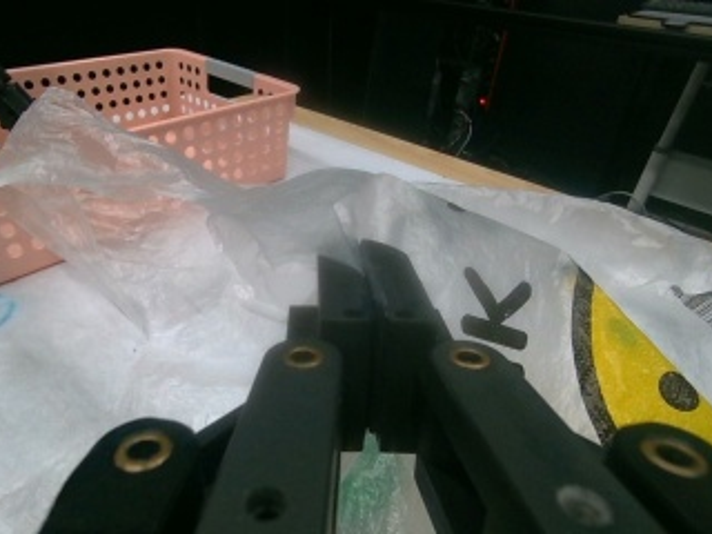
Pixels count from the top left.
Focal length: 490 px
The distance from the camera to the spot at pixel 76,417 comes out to 22.1cm.
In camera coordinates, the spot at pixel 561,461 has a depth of 5.3cm.
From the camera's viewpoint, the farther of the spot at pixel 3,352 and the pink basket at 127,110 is the pink basket at 127,110.
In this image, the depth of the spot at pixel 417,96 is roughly 170.4cm.
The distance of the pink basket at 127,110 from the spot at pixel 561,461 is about 56.0cm.
